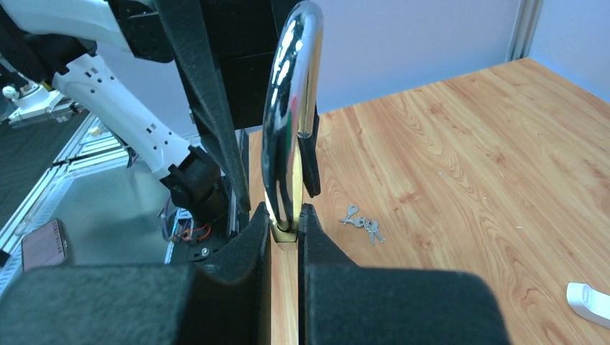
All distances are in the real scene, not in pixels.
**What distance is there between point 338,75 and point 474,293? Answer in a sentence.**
It comes to 76.8 cm.

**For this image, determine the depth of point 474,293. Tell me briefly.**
Roughly 3.2 cm from the viewpoint.

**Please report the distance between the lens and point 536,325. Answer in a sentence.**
That's 35.6 cm.

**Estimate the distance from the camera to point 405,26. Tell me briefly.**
Somewhere near 69.7 cm.

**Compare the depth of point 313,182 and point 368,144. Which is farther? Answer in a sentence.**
Point 368,144 is more distant.

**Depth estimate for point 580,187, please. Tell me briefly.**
About 46.6 cm.

